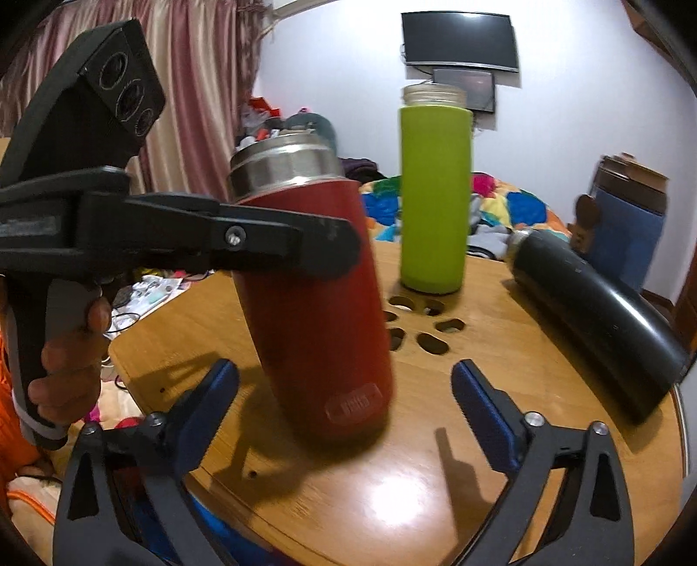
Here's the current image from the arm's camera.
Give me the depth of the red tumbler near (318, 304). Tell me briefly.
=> The camera sees the red tumbler near (318, 304) at a depth of 91 mm.
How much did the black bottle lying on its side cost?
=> Can't tell from the photo.
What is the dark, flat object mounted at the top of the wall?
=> A flat-screen TV.
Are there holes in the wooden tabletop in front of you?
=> Yes, there are several.
